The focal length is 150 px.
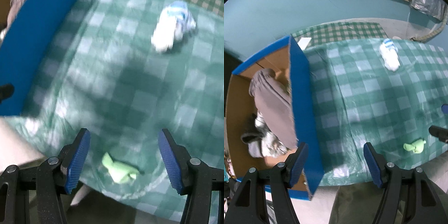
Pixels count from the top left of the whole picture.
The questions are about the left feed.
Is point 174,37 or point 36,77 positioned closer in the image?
point 174,37

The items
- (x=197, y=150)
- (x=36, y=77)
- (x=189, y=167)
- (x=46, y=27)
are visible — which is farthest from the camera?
(x=36, y=77)

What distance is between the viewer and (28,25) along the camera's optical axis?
0.632ft

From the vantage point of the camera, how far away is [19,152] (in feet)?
1.988

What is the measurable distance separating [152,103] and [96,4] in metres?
0.224

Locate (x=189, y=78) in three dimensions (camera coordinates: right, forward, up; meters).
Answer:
(0.121, 0.208, 0.051)

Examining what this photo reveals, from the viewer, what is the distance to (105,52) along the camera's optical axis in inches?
9.45

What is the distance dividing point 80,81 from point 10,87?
12.9cm

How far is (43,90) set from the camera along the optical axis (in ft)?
0.878

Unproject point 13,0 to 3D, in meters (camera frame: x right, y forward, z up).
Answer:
(-0.254, 0.229, 0.258)

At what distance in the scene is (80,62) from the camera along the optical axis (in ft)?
0.821

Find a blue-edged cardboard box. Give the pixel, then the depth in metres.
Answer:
(33, 35), 0.216 metres

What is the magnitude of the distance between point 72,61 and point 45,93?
8.0cm

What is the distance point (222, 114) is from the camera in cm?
19.4

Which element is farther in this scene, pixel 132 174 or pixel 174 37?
pixel 132 174

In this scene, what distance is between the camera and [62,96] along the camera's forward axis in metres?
0.257

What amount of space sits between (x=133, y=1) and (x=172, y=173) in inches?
11.39

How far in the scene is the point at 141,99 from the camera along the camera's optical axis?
22.6 cm
